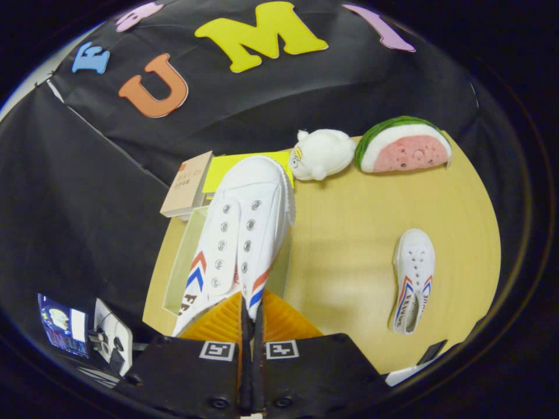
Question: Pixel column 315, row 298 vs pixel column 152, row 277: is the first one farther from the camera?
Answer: No

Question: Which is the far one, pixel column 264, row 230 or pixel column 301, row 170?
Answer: Of pixel column 264, row 230 and pixel column 301, row 170, the more distant from the viewpoint is pixel column 301, row 170.

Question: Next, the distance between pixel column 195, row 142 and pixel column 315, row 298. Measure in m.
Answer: Taking depth into account, pixel column 195, row 142 and pixel column 315, row 298 are 0.805 m apart.

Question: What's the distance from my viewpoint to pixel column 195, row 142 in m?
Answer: Relative to the camera, pixel column 195, row 142 sits at a depth of 0.720 m.

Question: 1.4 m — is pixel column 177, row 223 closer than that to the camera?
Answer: Yes

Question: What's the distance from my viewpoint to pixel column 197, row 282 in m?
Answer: The depth of pixel column 197, row 282 is 0.138 m.

